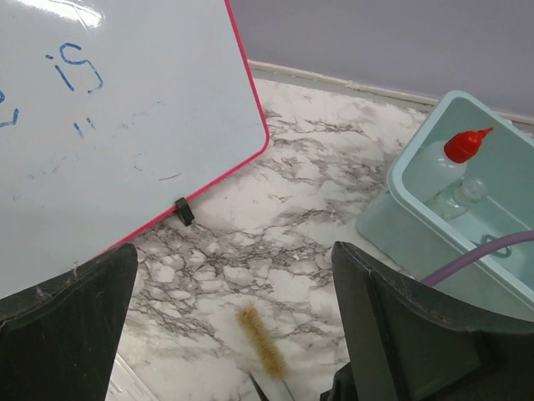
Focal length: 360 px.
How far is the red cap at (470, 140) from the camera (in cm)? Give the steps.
True span ≈ 5.6 cm
Edges: (449, 157), (486, 128)
Apparent span = √((486 - 449)² + (157 - 128)²) = 47 px
Depth = focal length × true span / apparent span = 360 × 5.6 / 47 = 42.9 cm
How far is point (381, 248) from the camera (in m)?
0.51
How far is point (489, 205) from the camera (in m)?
0.55
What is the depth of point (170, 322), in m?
0.42
